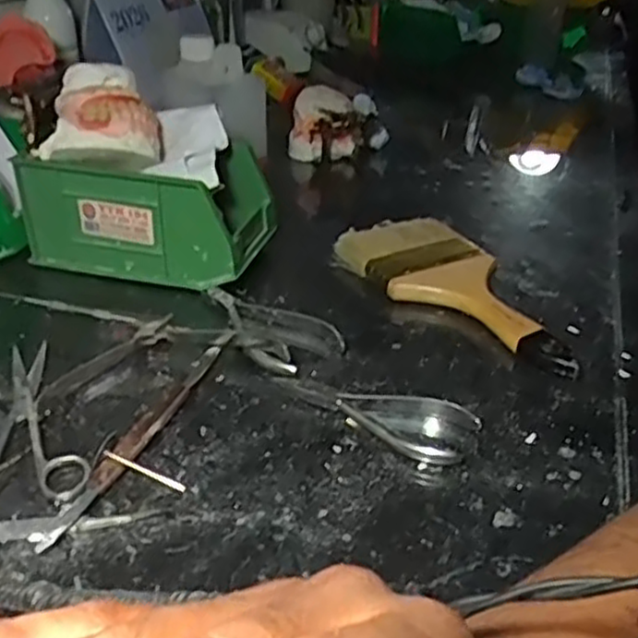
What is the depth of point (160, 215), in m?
0.536
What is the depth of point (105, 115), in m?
0.499
